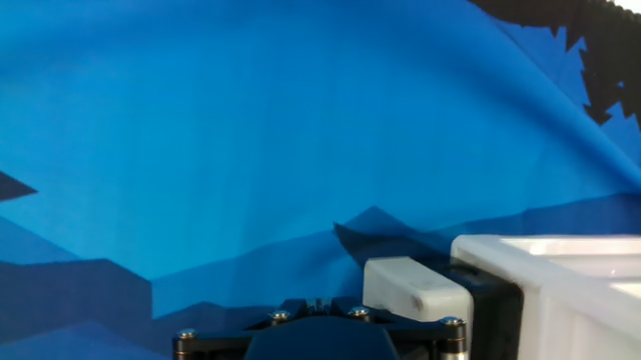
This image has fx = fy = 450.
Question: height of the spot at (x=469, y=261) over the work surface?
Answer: The spot at (x=469, y=261) is 4.4 centimetres above the work surface.

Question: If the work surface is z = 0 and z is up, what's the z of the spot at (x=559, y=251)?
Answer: Measured up from the work surface, the spot at (x=559, y=251) is at 1.9 centimetres.

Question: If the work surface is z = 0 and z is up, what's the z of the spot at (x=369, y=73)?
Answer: Measured up from the work surface, the spot at (x=369, y=73) is at 0.0 centimetres.

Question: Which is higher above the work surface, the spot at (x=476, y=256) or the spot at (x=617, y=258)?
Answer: Of the spot at (x=476, y=256) and the spot at (x=617, y=258), the spot at (x=476, y=256) is higher.

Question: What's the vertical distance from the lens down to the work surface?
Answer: The camera is 29.5 centimetres above the work surface.

